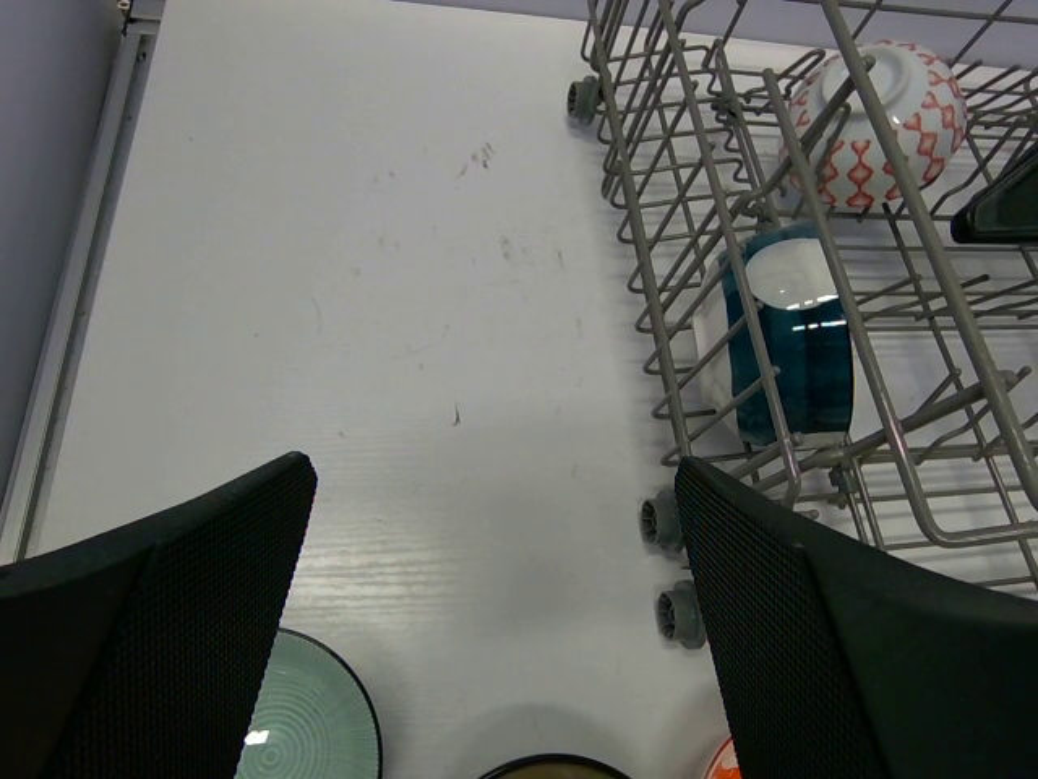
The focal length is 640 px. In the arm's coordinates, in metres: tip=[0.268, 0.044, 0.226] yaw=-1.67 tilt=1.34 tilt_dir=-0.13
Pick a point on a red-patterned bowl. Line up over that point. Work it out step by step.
Red-patterned bowl: pixel (917, 88)
Where the gripper would land: (443, 603)
Offset right in the picture ≈ 0.253 m
Offset up in the picture ≈ 0.280 m
Picture right, in the arm's axes = (cos(yaw), sin(yaw)) = (cos(-1.67), sin(-1.67)) = (-0.099, -0.995)
Picture up, in the arm's axes = (-sin(yaw), cos(yaw)) = (0.995, -0.099)
Move = offset right * picture right + offset up * picture up = 0.253 * (-0.099, -0.995) + 0.280 * (0.995, -0.099) = (0.254, -0.279) m
New position = tip + move = (0.268, 0.044) + (0.254, -0.279) = (0.522, -0.235) m
Distance to move = sqrt(0.254^2 + (-0.279)^2) = 0.377 m
Lined up before moving (within 0.02 m)? 0.377 >= 0.02, so no
